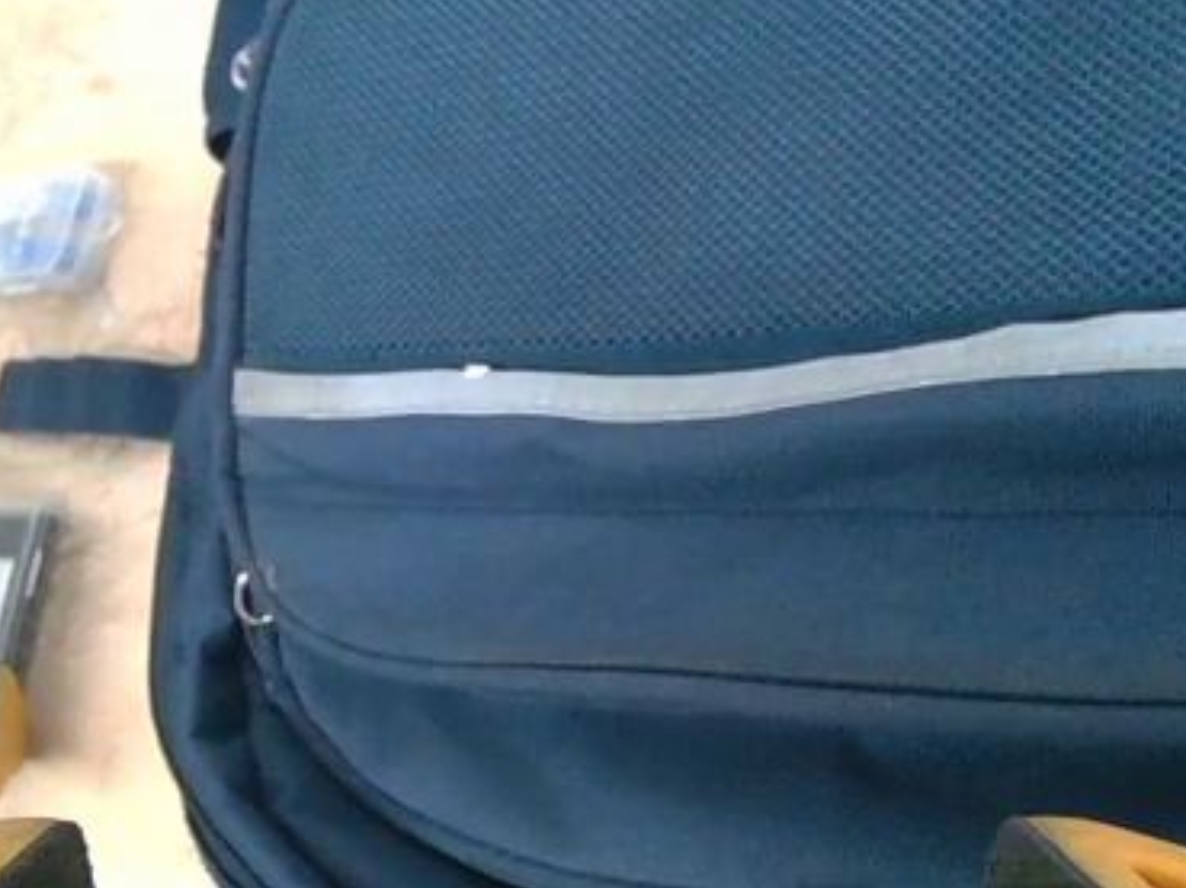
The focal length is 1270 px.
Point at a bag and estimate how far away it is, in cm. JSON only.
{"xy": [825, 383], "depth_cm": 18.1}
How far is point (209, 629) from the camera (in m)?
0.26
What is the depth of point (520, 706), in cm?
20.6
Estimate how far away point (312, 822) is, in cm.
22.3
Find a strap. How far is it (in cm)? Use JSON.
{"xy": [81, 395], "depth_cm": 39.3}
